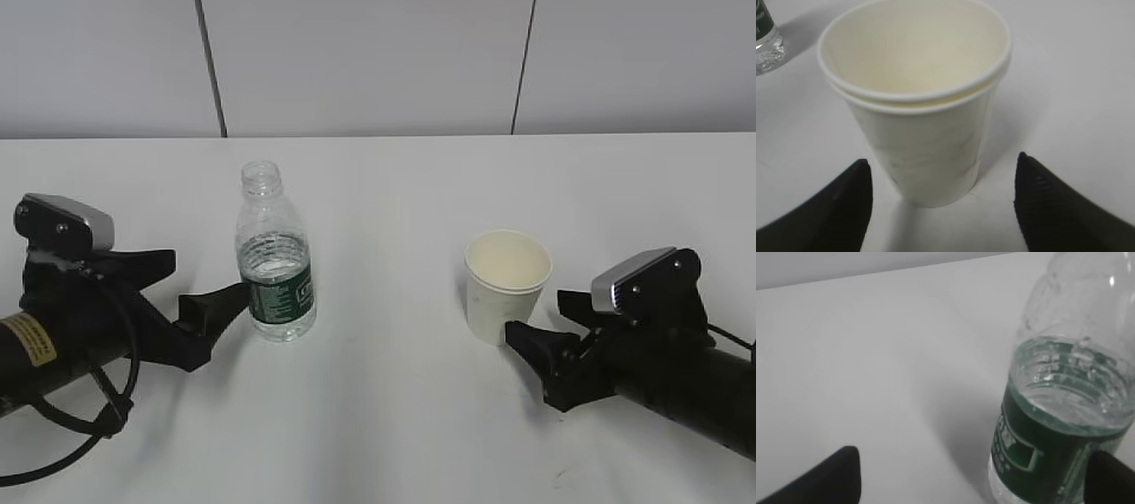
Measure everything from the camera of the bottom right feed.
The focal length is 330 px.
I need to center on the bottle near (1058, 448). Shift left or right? right
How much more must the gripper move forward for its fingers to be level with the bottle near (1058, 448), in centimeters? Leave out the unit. 1.3
